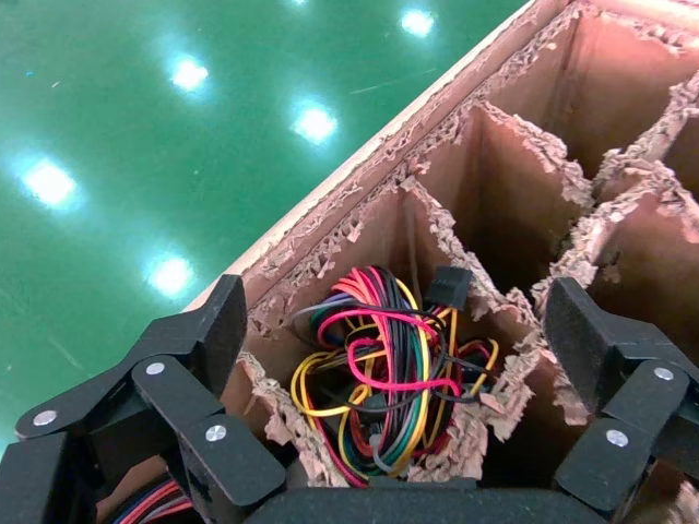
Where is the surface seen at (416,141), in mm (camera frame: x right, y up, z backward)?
(32, 57, -225)

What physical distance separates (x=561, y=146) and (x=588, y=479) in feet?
0.613

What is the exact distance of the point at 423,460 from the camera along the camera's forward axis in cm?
16.9

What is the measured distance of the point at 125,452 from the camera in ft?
0.338

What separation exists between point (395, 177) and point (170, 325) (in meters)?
0.127

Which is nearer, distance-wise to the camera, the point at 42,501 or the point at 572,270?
the point at 42,501

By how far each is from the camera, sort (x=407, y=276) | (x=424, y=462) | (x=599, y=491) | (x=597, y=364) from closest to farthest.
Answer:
(x=599, y=491)
(x=597, y=364)
(x=424, y=462)
(x=407, y=276)

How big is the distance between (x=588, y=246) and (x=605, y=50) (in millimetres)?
163

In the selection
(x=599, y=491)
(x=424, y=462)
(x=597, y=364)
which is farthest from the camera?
(x=424, y=462)

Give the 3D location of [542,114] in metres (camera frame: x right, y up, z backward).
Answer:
(0.131, 0.101, -0.318)

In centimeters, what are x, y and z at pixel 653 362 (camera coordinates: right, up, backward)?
(6.9, -2.3, -10.4)

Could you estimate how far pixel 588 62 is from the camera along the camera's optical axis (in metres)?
0.296

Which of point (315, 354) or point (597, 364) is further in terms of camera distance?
point (315, 354)

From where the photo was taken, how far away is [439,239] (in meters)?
0.215

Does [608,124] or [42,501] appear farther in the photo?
[608,124]

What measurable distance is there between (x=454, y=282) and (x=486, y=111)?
10.1 centimetres

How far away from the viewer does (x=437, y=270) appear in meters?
0.210

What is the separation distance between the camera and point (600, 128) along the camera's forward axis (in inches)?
12.51

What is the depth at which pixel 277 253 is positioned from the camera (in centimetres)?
19.1

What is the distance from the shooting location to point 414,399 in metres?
0.167

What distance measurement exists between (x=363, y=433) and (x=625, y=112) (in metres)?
0.263

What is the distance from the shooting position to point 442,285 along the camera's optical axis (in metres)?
0.203

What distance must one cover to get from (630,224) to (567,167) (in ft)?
0.145
